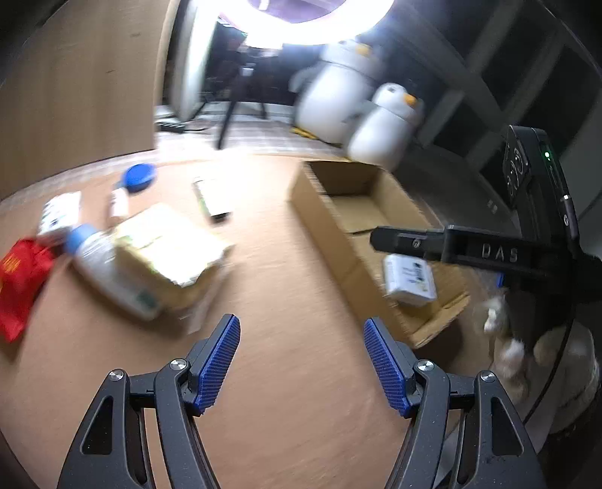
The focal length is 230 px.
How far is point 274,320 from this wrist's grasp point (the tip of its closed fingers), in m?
0.103

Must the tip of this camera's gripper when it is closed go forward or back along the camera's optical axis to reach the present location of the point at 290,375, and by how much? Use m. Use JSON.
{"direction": "forward", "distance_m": 0.068}

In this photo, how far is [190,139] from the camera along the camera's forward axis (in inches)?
13.71

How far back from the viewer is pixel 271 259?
264 mm

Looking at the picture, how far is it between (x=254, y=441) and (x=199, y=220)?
0.247 m

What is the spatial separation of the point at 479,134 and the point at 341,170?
128.5 cm

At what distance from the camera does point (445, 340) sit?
28.3 centimetres

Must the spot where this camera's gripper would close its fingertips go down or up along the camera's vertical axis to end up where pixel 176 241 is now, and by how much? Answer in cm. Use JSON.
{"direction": "up", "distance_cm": 4.8}

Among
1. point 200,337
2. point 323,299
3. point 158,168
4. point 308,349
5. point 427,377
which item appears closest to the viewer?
point 427,377

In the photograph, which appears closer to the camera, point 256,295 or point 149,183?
point 256,295

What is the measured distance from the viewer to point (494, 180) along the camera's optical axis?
1.055 metres

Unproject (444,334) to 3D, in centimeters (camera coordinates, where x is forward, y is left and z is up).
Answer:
(28.9, -21.7, -11.9)

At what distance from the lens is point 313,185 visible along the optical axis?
0.259 meters

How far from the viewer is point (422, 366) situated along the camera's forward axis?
0.071m

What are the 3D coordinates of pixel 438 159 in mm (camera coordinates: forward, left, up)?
(826, -602, 427)

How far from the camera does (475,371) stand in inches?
10.55

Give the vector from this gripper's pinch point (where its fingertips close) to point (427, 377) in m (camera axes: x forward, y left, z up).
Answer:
(-0.066, -0.045, -0.008)

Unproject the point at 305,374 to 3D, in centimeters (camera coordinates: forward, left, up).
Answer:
(20.4, -0.3, -11.4)

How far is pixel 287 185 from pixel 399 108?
9.97 inches

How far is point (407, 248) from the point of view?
13.8 centimetres

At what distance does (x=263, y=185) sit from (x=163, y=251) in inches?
7.77

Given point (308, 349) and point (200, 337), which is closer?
point (200, 337)

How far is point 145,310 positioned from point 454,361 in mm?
397

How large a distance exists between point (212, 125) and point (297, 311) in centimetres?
39.6

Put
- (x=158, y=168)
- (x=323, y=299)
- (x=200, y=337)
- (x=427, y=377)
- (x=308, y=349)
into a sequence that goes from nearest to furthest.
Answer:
1. (x=427, y=377)
2. (x=200, y=337)
3. (x=308, y=349)
4. (x=323, y=299)
5. (x=158, y=168)

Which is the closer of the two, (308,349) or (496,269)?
(496,269)

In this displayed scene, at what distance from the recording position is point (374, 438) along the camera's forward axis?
17.9 centimetres
